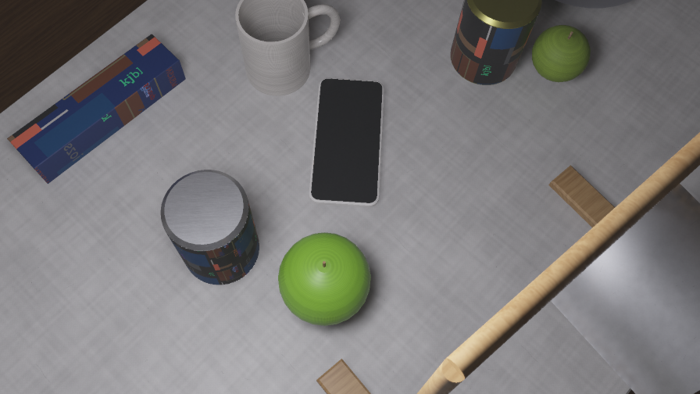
Question: Along the viewing direction, how far away is the can at (491, 38)? Roughly is fine.
Answer: 0.70 meters.

Question: Does the camera see the mug at (646, 299) at a greater distance than the box at (98, 108)?
Answer: No.

Question: How much depth separates the surface at (462, 377) from the surface at (675, 302)? Roughly is fine.
Answer: 0.05 meters.

Question: Estimate the distance between the camera and the phone at (348, 143). Roughly is fine.
Answer: 0.74 meters.

